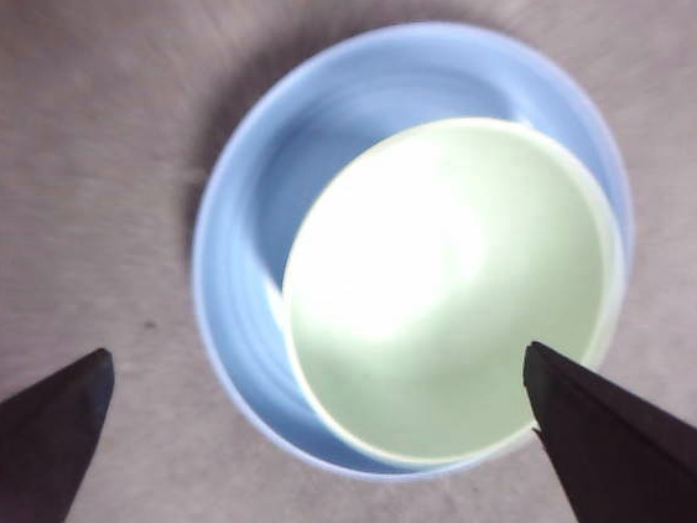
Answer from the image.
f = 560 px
what is distance of the bowl located at (448, 288) to the camera
(in m)
Answer:
0.272 m
How far does the bowl located at (448, 288) sit to either side of the jaws (m)?
Answer:
0.061 m to the right
